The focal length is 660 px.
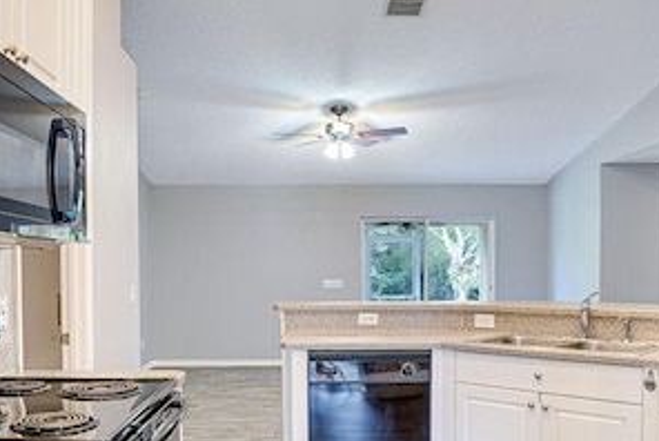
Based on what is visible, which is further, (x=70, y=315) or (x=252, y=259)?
(x=252, y=259)

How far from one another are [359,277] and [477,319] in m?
5.06

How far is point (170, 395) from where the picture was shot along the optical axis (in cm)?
194

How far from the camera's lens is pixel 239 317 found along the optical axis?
858cm

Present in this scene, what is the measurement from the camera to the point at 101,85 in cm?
308

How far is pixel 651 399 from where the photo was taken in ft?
8.36

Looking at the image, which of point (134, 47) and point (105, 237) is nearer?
point (105, 237)

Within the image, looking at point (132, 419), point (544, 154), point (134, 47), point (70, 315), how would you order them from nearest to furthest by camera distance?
point (132, 419) → point (70, 315) → point (134, 47) → point (544, 154)

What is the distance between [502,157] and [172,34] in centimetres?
434

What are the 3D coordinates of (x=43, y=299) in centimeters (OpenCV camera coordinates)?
(-131, 37, 299)

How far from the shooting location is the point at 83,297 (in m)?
2.68

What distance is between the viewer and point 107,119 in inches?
125

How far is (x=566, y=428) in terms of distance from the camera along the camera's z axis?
9.12 ft

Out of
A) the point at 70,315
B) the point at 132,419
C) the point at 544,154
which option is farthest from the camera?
the point at 544,154

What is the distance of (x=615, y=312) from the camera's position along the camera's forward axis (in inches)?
128

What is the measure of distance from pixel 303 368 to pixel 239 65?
8.94 feet

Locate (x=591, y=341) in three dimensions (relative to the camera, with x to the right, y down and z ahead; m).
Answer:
(1.29, 0.61, 3.26)

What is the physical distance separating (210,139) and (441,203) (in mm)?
3440

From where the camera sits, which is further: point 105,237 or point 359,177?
point 359,177

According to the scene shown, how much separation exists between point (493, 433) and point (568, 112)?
4188 mm

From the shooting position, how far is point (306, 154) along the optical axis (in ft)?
24.8

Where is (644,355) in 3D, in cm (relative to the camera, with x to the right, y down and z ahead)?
(129, 56, 271)

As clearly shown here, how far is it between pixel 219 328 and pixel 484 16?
17.9 feet
